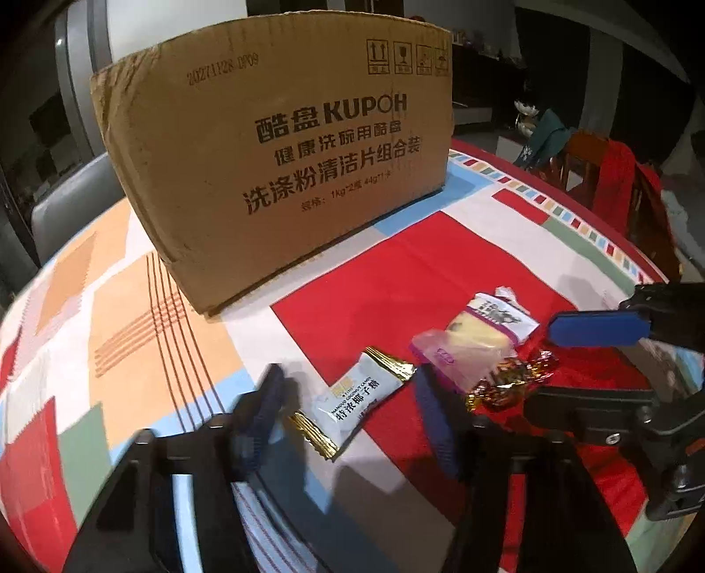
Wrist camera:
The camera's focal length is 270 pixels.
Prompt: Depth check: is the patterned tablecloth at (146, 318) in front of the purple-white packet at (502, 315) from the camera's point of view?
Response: No

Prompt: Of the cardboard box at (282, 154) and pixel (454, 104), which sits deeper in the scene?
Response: pixel (454, 104)

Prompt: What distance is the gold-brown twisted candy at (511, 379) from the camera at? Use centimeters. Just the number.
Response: 10.0

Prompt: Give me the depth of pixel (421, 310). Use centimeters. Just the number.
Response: 14.8

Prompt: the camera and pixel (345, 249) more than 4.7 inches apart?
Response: Yes

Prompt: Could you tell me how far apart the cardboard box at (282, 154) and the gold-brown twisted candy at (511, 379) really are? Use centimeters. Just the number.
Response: 15.1

